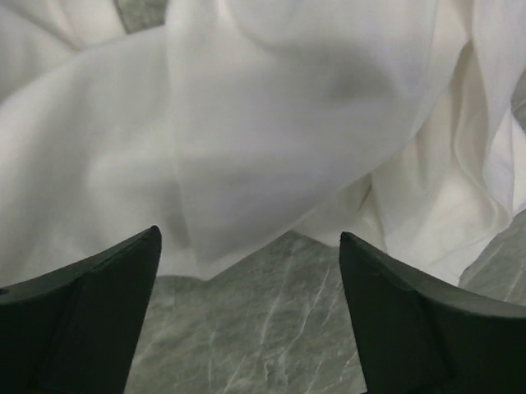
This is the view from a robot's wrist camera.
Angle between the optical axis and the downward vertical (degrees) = 22
